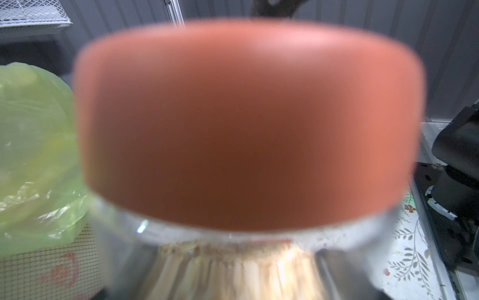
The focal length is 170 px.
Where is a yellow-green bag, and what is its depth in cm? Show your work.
Position in the image: (44, 196)
Opposite edges: (44, 70), (44, 247)
Size in the image = 247 − 70 = 177 px
True size ≈ 15.1 cm
Distance from the camera = focal length × true size / size in the image = 170 × 15.1 / 177 = 14.5 cm
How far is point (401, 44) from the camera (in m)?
0.424
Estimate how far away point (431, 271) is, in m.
0.221
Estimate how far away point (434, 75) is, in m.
0.435
